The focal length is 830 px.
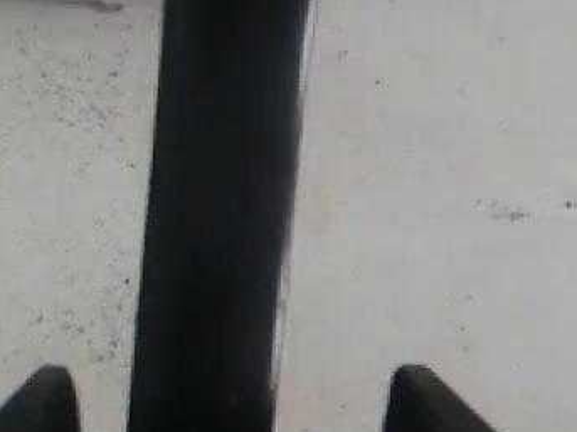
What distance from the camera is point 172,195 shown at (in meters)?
0.097

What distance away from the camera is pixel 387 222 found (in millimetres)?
175

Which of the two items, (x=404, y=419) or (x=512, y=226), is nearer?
(x=404, y=419)

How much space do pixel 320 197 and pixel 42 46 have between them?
0.066 m

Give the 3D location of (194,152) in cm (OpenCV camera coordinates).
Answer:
(-1.1, -0.7, 9.6)

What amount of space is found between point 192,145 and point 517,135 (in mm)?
100

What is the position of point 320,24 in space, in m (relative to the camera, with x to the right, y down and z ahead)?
(0.007, -0.040, 0.173)

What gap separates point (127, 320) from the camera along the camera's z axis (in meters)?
0.171

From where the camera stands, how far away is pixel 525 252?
6.98 inches

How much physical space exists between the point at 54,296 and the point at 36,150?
0.100 ft

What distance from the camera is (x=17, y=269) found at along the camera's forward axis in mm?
169

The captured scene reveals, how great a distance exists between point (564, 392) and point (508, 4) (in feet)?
0.269

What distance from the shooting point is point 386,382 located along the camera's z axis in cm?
17.6

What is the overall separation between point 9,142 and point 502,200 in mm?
103

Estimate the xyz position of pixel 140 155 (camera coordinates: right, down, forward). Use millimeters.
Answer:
(-31, -13, 171)

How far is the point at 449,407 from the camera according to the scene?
0.104m

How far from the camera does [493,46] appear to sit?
176 mm

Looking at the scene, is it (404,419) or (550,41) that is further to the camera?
(550,41)

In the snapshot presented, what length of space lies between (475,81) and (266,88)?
0.091 metres

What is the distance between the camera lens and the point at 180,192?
96 millimetres
